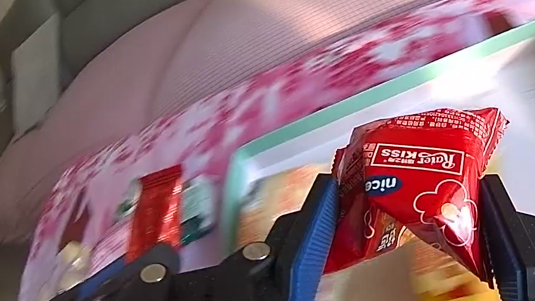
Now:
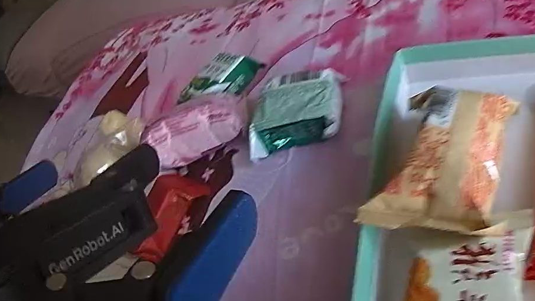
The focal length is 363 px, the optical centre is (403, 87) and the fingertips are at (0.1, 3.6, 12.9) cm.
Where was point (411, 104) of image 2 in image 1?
[248, 192]
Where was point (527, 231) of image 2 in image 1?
[338, 274]
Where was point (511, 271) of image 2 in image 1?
out of view
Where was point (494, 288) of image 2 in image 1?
out of view
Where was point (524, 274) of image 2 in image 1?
out of view
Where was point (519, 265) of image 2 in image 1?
out of view
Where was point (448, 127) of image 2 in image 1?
[258, 207]
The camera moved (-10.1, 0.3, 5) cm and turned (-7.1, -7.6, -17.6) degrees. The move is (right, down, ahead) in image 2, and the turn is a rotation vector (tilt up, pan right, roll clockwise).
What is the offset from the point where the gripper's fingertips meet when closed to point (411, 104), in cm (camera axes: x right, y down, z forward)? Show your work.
Same point in image 1: (248, 192)
Lens distortion: too large to triangulate
Estimated depth ≈ 22.6 cm
Right of the camera = (x − centre x) × depth / focal length = (411 − 403) × 22.6 / 363 = 0.5 cm
Down from the camera = (y − centre y) × depth / focal length = (104 − 87) × 22.6 / 363 = 1.1 cm
Offset = (right, down, depth) − fingertips = (0.5, 1.1, 22.6) − (0.1, 3.6, 12.9) = (0.4, -2.5, 9.7) cm
Between the fingers? no
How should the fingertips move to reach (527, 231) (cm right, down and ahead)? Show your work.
Same point in image 1: (338, 274)
Lens distortion: too large to triangulate
Estimated depth ≈ 15.8 cm
Right of the camera ≈ 6.0 cm
Down from the camera ≈ 6.9 cm
Offset = (right, down, depth) − fingertips = (6.0, 6.9, 15.8) − (0.1, 3.6, 12.9) = (5.9, 3.3, 2.9) cm
Between the fingers? no
